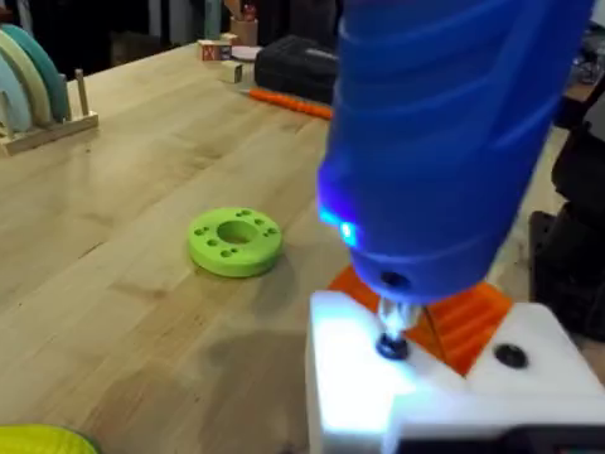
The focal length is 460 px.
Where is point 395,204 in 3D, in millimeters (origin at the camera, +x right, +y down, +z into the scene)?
(18, -4, 91)

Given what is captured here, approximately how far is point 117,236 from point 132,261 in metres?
0.040

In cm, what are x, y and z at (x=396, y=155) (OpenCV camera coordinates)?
(1.7, -1.3, 8.6)

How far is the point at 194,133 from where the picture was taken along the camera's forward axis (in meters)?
0.631

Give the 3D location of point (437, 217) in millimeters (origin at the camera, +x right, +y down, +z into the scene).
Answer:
(26, -2, 90)

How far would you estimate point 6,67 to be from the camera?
0.479 m

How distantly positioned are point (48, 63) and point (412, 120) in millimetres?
558

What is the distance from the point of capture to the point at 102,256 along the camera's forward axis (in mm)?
404

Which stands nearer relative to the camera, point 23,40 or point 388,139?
point 388,139

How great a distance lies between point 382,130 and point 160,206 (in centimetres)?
42.7

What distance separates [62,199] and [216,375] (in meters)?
0.265

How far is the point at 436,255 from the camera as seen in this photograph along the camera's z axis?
97 millimetres

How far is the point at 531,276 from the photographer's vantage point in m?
0.468

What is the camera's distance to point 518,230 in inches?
21.78

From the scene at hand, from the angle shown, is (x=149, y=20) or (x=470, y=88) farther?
(x=149, y=20)

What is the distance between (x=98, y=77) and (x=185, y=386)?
0.620 m

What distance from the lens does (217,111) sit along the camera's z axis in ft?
2.311

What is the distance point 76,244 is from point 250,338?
18.8 cm

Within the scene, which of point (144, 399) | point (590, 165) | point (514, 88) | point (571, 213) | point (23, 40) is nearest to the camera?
point (514, 88)

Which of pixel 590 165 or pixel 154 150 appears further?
pixel 154 150

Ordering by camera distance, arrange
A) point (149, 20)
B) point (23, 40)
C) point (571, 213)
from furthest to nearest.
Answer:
point (149, 20) → point (23, 40) → point (571, 213)

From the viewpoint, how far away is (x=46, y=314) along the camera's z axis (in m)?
0.343

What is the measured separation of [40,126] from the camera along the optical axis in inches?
21.51
